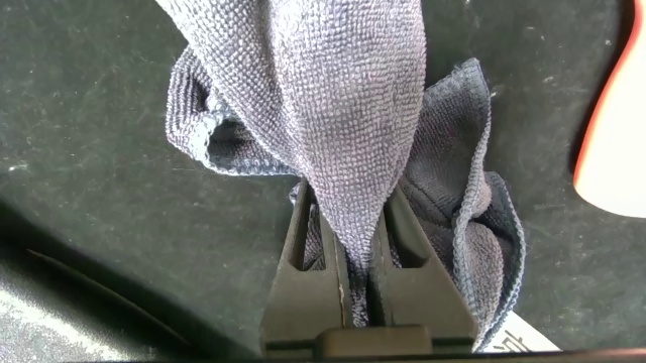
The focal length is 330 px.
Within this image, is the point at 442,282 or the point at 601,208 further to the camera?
the point at 601,208

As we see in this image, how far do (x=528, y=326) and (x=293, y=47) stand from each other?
0.589ft

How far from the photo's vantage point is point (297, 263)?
82 mm

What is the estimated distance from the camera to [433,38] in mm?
110

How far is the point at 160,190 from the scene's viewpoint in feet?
0.406

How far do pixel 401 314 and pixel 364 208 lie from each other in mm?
26

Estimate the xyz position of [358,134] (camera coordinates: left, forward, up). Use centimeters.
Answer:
(-1.0, 7.6, 1.1)

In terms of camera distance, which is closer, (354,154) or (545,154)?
(354,154)

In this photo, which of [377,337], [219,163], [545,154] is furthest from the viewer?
[545,154]

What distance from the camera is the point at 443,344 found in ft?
0.203

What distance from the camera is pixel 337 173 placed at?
79 millimetres

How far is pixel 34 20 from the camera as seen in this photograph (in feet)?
0.327

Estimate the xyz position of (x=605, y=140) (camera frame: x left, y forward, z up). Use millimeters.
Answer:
(-110, 123, 15)

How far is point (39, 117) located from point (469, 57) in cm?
15.0

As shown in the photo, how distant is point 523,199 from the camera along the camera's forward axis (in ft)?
0.446

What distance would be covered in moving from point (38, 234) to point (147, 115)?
69 millimetres

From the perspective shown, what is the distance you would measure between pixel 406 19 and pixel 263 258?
10.4cm

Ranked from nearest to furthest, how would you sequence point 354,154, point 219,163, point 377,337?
point 377,337
point 354,154
point 219,163

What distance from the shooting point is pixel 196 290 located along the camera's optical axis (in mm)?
143

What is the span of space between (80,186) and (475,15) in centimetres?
15.3

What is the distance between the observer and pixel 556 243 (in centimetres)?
14.5

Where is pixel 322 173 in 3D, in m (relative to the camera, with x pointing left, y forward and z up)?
(-0.001, 0.080, 0.002)

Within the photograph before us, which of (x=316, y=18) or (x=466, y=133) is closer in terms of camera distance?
(x=316, y=18)
